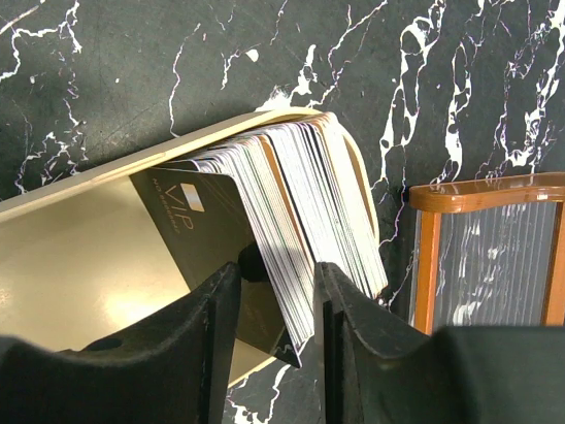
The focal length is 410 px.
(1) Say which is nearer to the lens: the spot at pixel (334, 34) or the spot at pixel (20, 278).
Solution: the spot at pixel (20, 278)
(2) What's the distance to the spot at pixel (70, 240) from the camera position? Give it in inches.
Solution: 6.6 inches
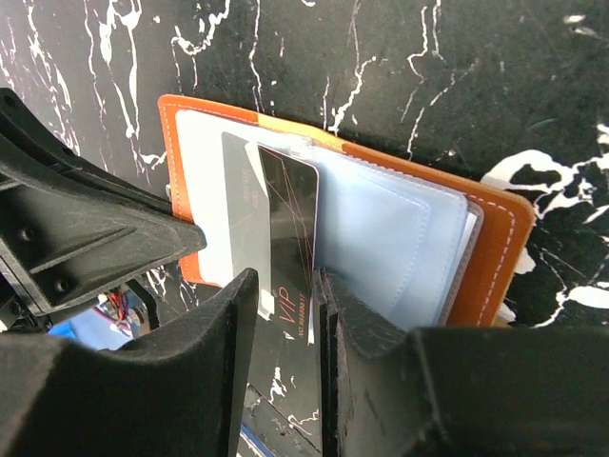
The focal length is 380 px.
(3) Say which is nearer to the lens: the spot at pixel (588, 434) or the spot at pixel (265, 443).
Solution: the spot at pixel (588, 434)
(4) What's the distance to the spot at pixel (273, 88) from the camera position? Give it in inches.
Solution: 5.5 inches
